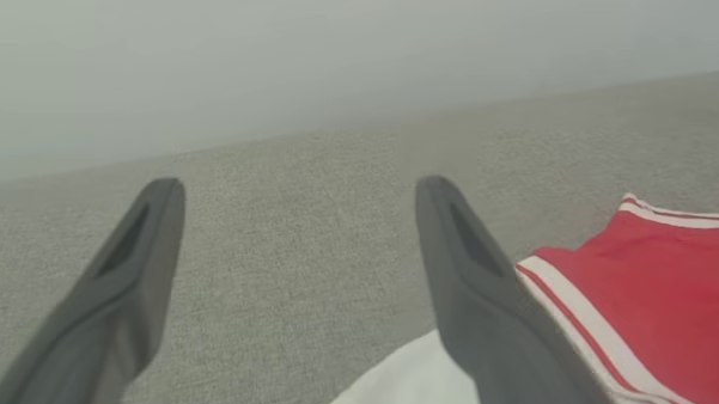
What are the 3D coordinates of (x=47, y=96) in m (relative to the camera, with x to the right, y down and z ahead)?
(-0.300, -0.101, 0.539)

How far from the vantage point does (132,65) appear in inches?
21.55

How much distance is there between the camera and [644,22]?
701 mm

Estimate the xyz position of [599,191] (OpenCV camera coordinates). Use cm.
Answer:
(13.9, -0.6, 35.1)

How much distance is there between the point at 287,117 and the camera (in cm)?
62.7

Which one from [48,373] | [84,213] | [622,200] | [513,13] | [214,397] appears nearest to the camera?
[48,373]

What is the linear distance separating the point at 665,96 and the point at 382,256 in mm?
309

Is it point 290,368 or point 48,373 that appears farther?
point 290,368

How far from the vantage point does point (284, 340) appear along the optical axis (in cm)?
26.2

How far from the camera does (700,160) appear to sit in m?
0.38

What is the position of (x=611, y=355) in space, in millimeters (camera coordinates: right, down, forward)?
(97, 59, 236)

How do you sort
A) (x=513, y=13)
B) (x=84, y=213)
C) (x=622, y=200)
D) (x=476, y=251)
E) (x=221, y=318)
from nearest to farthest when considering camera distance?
(x=476, y=251) → (x=221, y=318) → (x=622, y=200) → (x=84, y=213) → (x=513, y=13)

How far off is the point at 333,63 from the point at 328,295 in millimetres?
376

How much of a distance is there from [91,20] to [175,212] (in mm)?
499

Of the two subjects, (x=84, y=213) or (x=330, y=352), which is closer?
(x=330, y=352)

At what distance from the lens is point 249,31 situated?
0.56 metres

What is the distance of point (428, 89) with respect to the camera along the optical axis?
2.163 ft

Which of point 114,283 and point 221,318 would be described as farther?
point 221,318

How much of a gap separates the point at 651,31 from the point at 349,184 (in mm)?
534

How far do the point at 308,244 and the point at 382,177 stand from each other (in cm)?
8.1

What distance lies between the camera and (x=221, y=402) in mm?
237

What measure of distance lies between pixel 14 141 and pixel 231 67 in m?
0.23

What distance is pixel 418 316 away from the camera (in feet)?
0.90
